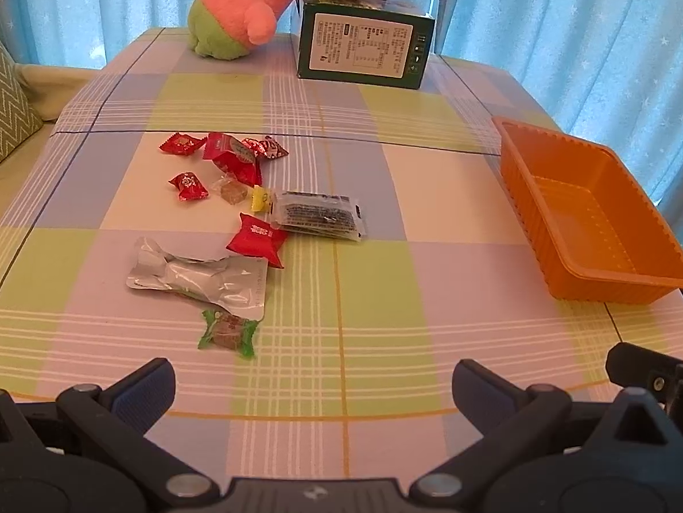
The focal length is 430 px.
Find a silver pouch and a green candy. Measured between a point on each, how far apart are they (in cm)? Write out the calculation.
Silver pouch: at (200, 278), depth ≈ 32.3 cm
Green candy: at (228, 333), depth ≈ 30.1 cm
Difference across the image ≈ 4.6 cm
Depth difference = 32.3 − 30.1 = 2.2 cm
Distance = √(difference across the image² + depth difference²) = √(4.6² + 2.2²) = 5.1 cm
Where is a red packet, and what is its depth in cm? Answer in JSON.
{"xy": [259, 238], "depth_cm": 35.1}
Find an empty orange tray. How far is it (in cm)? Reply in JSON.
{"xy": [619, 274], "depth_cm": 32.2}
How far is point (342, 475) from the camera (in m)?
0.253
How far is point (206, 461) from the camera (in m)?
0.248
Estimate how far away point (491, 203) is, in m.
0.473
